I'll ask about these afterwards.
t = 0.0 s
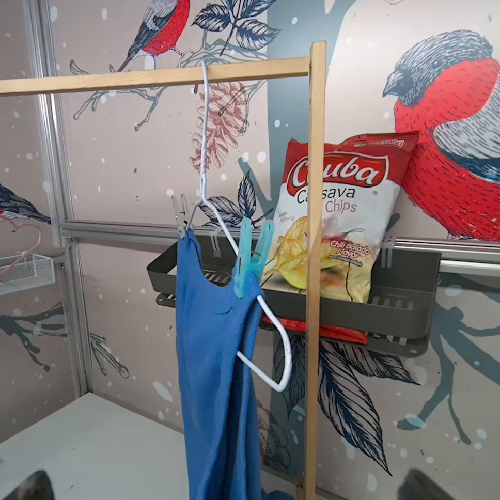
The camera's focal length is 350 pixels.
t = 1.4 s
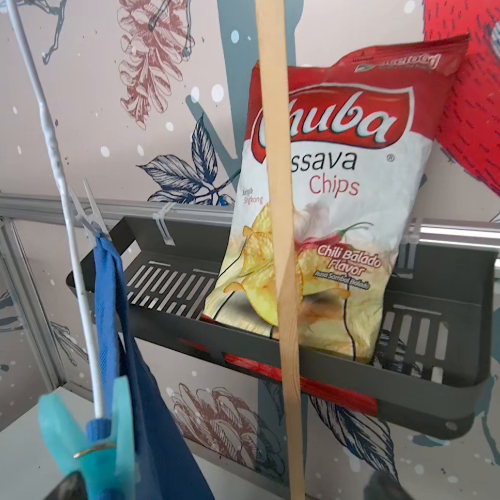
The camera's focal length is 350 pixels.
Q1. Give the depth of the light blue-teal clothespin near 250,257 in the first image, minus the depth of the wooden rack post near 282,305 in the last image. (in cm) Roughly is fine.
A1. 4 centimetres

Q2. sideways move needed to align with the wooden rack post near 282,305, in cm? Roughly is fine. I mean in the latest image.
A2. right: 3 centimetres

